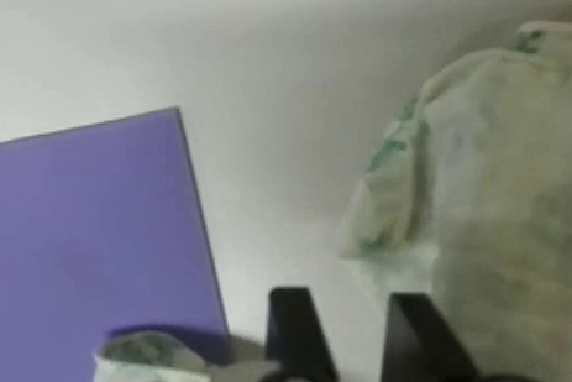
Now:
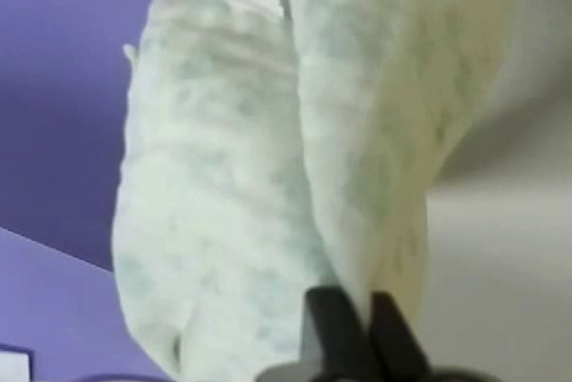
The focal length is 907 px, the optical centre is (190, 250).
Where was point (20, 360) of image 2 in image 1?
out of view
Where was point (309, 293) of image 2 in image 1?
moved
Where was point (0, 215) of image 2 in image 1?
out of view
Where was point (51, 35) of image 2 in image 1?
out of view
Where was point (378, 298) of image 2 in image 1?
on the gripper
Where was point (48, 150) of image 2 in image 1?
out of view
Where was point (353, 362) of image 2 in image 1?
on the gripper
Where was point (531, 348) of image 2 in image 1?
out of view
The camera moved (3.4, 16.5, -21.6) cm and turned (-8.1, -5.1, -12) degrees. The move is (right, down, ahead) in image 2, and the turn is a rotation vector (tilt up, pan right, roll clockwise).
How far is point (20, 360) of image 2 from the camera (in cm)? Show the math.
In image 1: out of view, so can't triangulate
Depth by eye ≈ 54.6 cm
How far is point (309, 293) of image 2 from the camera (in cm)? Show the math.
In image 1: it moved, so can't triangulate
Depth by eye ≈ 16.6 cm
